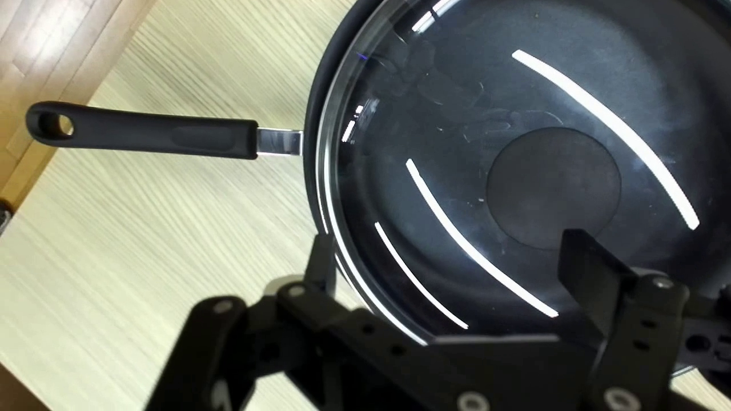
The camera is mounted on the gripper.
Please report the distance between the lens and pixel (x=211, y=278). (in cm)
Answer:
38.4 cm
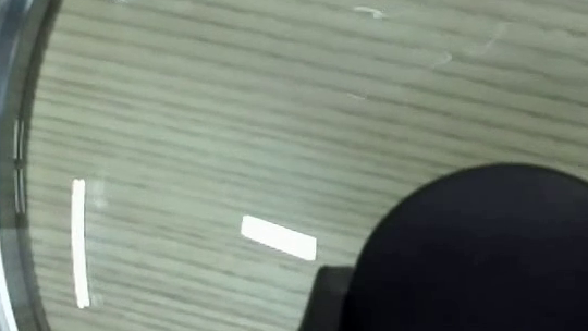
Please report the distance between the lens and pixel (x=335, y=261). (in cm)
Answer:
21.8 cm
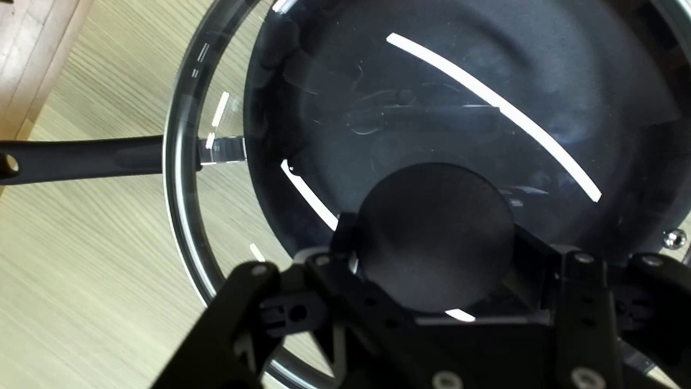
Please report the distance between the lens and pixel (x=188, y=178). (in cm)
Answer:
22.1 cm
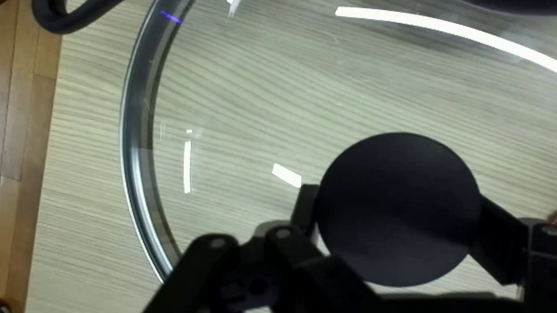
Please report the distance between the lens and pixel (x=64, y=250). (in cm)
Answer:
38.6 cm
